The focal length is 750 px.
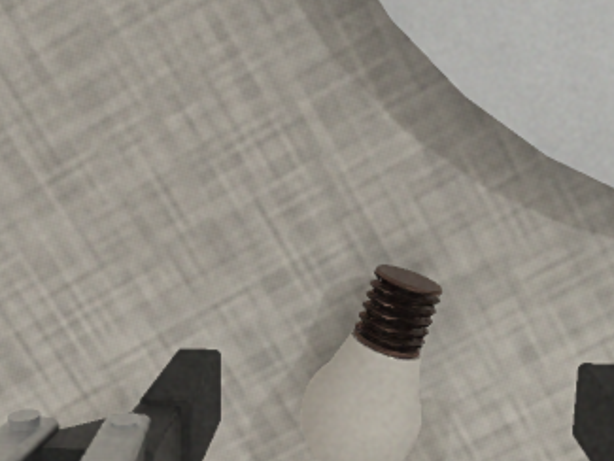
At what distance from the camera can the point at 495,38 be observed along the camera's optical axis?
6.32 inches

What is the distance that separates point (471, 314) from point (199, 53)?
9.2 centimetres

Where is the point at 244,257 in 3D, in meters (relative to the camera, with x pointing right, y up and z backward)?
(-0.015, -0.007, -0.187)

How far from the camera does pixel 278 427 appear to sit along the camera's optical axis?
0.20 m

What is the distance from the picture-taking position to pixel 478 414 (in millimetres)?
191

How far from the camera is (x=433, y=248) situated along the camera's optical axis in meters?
0.18

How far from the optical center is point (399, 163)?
181mm

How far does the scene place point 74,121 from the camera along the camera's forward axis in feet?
0.60

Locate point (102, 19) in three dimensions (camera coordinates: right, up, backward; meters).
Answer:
(-0.048, 0.050, -0.179)

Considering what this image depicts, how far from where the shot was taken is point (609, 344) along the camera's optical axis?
0.19m

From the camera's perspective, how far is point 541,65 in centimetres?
16.1

